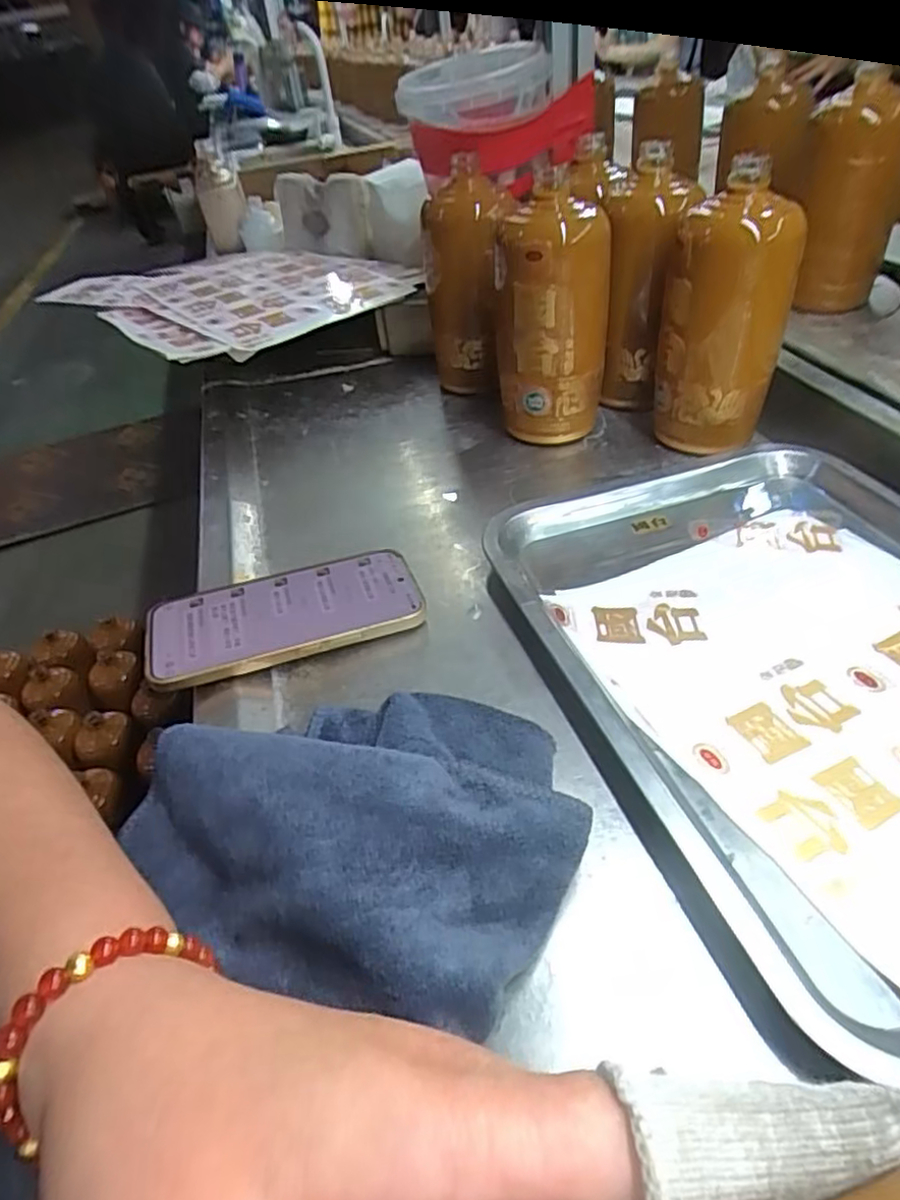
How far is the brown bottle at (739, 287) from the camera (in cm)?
50.2
